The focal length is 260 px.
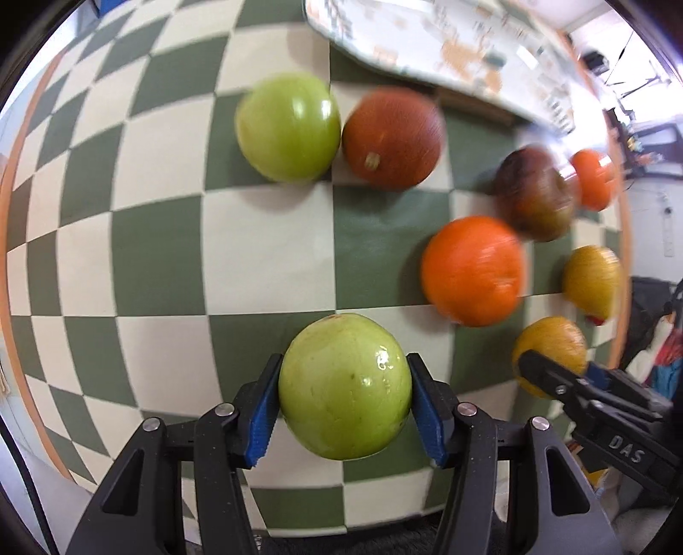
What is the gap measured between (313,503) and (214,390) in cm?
13.8

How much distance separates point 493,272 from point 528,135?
168 millimetres

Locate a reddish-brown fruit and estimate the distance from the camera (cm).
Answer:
(393, 139), 10.2 cm

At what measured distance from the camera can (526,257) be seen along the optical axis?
0.173 m

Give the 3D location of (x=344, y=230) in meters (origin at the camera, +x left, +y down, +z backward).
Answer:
(0.000, -0.035, -0.151)

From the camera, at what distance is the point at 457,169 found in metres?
0.157

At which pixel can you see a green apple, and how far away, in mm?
(346,387), 81 mm

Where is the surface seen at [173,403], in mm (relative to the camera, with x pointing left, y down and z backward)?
(124, 82, -148)

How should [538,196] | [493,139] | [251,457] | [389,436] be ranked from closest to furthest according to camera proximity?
1. [251,457]
2. [389,436]
3. [538,196]
4. [493,139]

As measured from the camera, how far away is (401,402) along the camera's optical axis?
0.086 metres

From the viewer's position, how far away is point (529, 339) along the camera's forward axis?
130 millimetres

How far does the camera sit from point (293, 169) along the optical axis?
0.109 meters

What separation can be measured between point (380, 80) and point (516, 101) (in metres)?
0.129

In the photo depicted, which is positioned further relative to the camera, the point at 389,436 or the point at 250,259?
the point at 250,259

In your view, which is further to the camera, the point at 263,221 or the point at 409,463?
the point at 409,463

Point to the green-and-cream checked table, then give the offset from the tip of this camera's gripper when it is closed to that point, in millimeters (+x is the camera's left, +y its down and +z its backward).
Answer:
[162,256], offset (114, -56, -6)

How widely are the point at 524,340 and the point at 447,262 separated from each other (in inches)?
3.04

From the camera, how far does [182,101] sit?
123 mm

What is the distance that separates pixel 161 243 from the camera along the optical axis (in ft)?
0.444

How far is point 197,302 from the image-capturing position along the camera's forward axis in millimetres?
144
